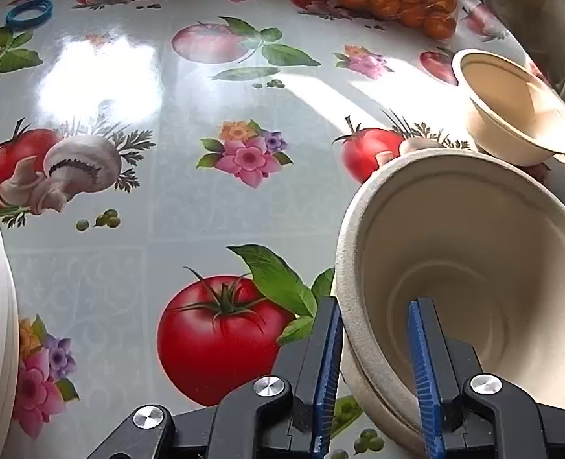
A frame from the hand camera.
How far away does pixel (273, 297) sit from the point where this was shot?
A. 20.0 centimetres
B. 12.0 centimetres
A
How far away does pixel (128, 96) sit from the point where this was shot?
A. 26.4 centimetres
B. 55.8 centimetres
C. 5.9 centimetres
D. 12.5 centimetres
A
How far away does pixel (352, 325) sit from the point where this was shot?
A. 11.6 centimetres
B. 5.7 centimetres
A
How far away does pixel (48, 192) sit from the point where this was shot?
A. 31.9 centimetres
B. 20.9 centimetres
B
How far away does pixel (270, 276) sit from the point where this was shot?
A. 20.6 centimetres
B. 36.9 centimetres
A
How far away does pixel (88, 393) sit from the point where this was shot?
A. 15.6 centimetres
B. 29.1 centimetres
A
